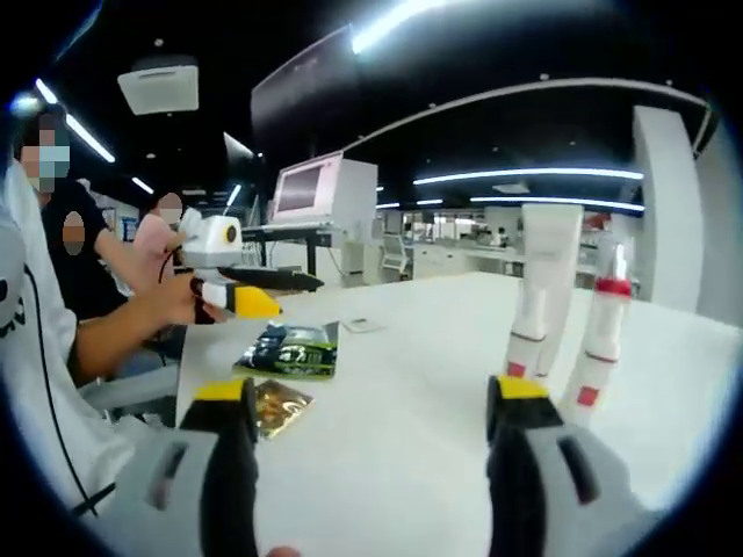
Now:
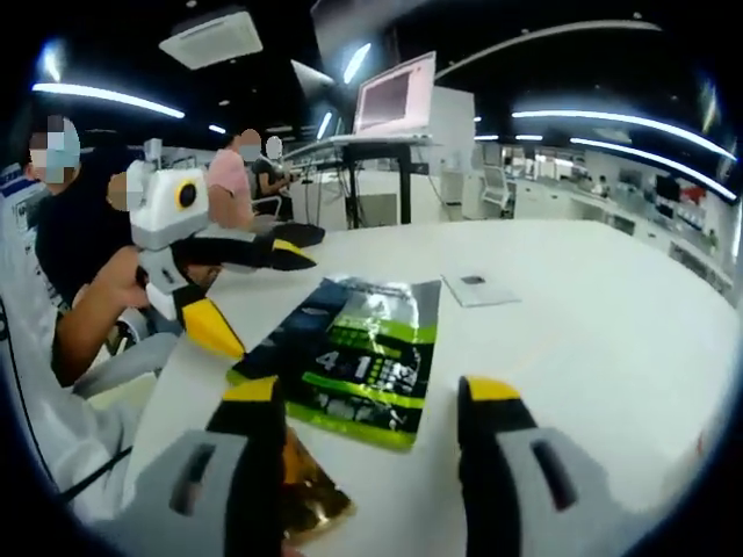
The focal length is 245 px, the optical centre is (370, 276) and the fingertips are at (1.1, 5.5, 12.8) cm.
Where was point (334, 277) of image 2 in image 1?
[275, 323]
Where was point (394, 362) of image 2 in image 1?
[318, 359]
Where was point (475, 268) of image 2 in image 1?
[362, 314]
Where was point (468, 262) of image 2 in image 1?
[357, 312]
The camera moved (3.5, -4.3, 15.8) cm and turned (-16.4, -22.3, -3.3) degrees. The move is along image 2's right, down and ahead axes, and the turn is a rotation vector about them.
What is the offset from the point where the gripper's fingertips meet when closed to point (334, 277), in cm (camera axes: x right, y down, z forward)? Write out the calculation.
Same point in image 1: (275, 323)
Lens distortion: too large to triangulate
Estimated depth ~ 26.1 cm
Right of the camera = (x - centre x) * depth / focal length = (334 - 370) * 26.1 / 245 = -3.8 cm
Down from the camera = (y - centre y) * depth / focal length = (277 - 276) * 26.1 / 245 = 0.1 cm
From the fingertips = (right, down, depth) - fingertips = (-3.8, 0.1, 26.1) - (1.1, 5.5, 12.8) = (-4.9, -5.4, 13.3) cm
Between the fingers? no
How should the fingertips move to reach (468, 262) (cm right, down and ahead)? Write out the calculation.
Same point in image 1: (357, 312)
Lens distortion: small
With the camera's turn undone = (357, 312) rotated by (16.4, 22.3, 3.3) degrees = (456, 243)
Disparity in y = 243 - 262 = -19 px
Pixels from centre = 243 - 276 = -33 px
Depth = (focal length * move down - pixels from centre * move ahead) / disparity = (245 * (-4.3) - (-33) * 15.8) / (-19) = (-1053.5 - (-521.4)) / (-19) = -532.1 / (-19) = 28.0 cm
Right of the camera ~ 11.9 cm
Down from the camera ~ -1.7 cm
From the fingertips = (right, down, depth) - fingertips = (11.9, -1.7, 28.0) - (1.1, 5.5, 12.8) = (10.8, -7.2, 15.2) cm
Between the fingers? no
